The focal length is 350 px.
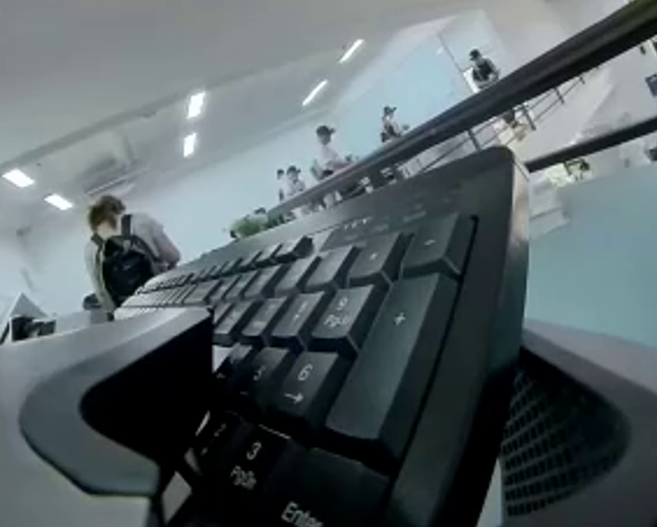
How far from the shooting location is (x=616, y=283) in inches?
13.71

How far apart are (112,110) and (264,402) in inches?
114.59

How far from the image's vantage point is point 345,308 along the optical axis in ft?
0.352

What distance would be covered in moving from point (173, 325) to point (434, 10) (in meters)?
4.929

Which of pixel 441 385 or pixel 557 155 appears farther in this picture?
pixel 557 155

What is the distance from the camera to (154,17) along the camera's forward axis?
2262 mm

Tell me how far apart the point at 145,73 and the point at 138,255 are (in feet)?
5.568

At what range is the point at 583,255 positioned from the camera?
0.429 meters

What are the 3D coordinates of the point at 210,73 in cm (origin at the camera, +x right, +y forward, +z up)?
(-101.7, 254.1, 151.8)

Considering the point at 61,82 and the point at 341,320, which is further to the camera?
the point at 61,82

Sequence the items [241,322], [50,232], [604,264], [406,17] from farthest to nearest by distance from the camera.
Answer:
[50,232]
[406,17]
[604,264]
[241,322]

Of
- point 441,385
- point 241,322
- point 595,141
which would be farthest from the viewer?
point 595,141

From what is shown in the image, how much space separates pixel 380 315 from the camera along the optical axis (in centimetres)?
10.4

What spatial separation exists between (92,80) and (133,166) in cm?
368.7

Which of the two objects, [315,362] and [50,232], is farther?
[50,232]

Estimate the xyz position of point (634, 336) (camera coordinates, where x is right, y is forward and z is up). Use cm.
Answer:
(28.1, 28.0, -9.0)

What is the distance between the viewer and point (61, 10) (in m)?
1.918

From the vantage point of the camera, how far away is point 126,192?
5597 mm

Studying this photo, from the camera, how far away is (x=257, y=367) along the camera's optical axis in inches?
4.69

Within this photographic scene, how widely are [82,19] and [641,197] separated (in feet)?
11.266

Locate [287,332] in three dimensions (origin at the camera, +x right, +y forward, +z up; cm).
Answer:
(-1.2, 11.3, -2.1)

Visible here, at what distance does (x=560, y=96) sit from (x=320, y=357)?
6470mm

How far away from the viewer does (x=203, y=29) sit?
8.035 ft
